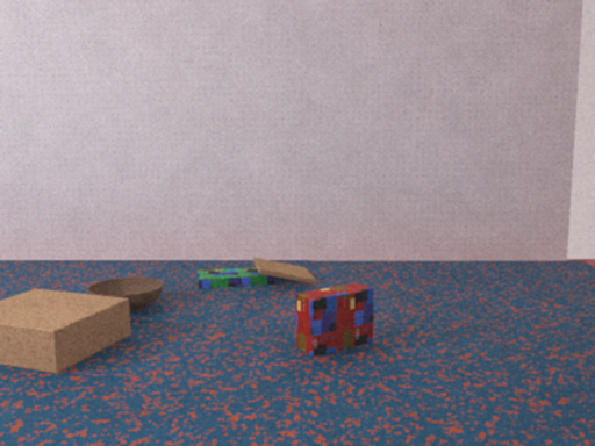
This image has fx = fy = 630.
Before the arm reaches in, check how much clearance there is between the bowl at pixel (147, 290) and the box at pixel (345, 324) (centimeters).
about 22 centimetres
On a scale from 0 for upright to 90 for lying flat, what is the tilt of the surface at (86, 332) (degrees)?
about 0°
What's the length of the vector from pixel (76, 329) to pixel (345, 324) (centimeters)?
about 26 centimetres
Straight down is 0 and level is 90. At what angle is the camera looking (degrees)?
about 81°
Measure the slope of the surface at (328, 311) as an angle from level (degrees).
about 90°
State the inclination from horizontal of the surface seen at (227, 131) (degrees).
about 90°
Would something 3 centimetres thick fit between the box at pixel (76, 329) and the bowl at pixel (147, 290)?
yes
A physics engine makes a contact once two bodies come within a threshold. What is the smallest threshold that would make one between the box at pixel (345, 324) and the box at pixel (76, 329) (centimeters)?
about 19 centimetres
